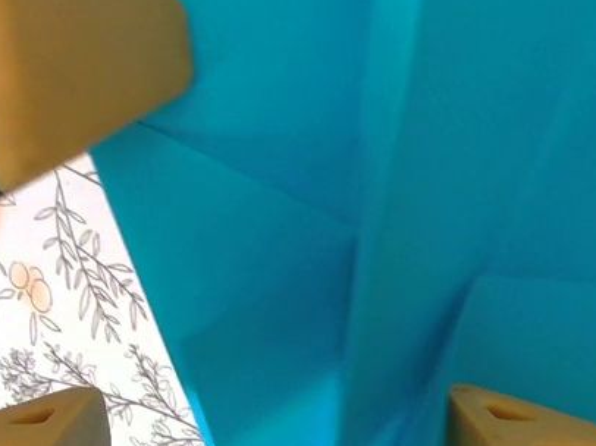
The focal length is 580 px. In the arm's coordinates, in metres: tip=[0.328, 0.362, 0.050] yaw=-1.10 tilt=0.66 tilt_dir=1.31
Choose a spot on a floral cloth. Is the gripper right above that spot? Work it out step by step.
Floral cloth: at (18, 304)
Spot straight below the gripper: (344, 361)
Offset right in the image ≈ -0.103 m
Offset up in the image ≈ 0.002 m
Image right, in the arm's axes = (cos(yaw), sin(yaw)) = (cos(-1.10), sin(-1.10)) = (0.454, -0.891)
Image up, in the arm's axes = (-sin(yaw), cos(yaw)) = (0.891, 0.454)
Move = offset right × image right + offset up × image up = -0.103 × (0.454, -0.891) + 0.002 × (0.891, 0.454) = (-0.045, 0.093) m
Goal = tip + move = (0.328, 0.362) + (-0.045, 0.093) = (0.283, 0.455) m
Distance to move = √((-0.045)² + 0.093²) = 0.103 m
Lined up (within 0.02 m)? 0.103 ≥ 0.02, so no
